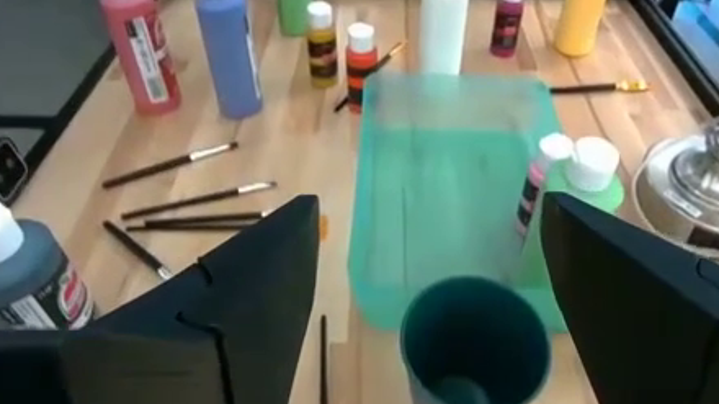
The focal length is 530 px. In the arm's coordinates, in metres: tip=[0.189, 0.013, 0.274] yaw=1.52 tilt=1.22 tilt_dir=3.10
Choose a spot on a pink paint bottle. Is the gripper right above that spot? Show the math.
Pink paint bottle: at (556, 144)
Going straight down, the gripper lands: below the picture
Gap right in the picture ≈ 0.113 m
Gap up in the picture ≈ 0.238 m
Picture right, in the arm's axes = (cos(yaw), sin(yaw)) = (cos(1.52), sin(1.52)) = (0.051, 0.999)
Picture up, in the arm's axes = (-sin(yaw), cos(yaw)) = (-0.999, 0.051)
Move = gap right * picture right + gap up * picture up = 0.113 * (0.051, 0.999) + 0.238 * (-0.999, 0.051) = (-0.232, 0.125) m
Goal = tip + move = (0.189, 0.013) + (-0.232, 0.125) = (-0.043, 0.138) m
Distance to move = sqrt((-0.232)^2 + 0.125^2) = 0.264 m
Lined up (within 0.02 m)? 0.264 >= 0.02, so no
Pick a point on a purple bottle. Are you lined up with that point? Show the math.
Purple bottle: at (223, 0)
Going straight down, the gripper lands: below the picture
Gap right in the picture ≈ -0.175 m
Gap up in the picture ≈ 0.388 m
Picture right, in the arm's axes = (cos(yaw), sin(yaw)) = (cos(1.52), sin(1.52)) = (0.051, 0.999)
Picture up, in the arm's axes = (-sin(yaw), cos(yaw)) = (-0.999, 0.051)
Move = gap right * picture right + gap up * picture up = -0.175 * (0.051, 0.999) + 0.388 * (-0.999, 0.051) = (-0.397, -0.155) m
Goal = tip + move = (0.189, 0.013) + (-0.397, -0.155) = (-0.208, -0.142) m
Distance to move = sqrt((-0.397)^2 + (-0.155)^2) = 0.426 m
Lined up (within 0.02 m)? 0.426 >= 0.02, so no
